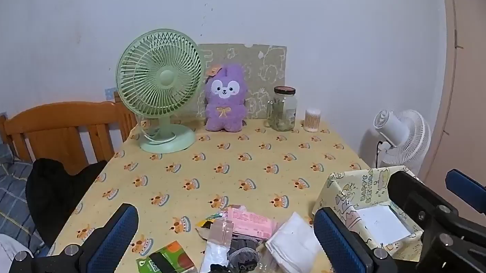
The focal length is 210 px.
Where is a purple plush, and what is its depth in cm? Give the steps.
Position in the image: (225, 88)
Endpoints: (205, 97), (244, 97)
Size in pixels = 244 − 205 = 39 px
Actual size ≈ 12.5 cm
Depth = focal length × actual size ÷ size in pixels = 210 × 12.5 ÷ 39 = 67.3 cm
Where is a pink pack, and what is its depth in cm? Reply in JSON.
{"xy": [248, 223], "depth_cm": 29.3}
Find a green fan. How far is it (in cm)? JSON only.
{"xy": [160, 70], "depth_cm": 42.2}
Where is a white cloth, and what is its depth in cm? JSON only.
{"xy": [294, 246], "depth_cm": 24.1}
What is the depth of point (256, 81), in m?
0.723
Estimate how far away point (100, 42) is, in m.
0.612
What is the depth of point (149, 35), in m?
0.389
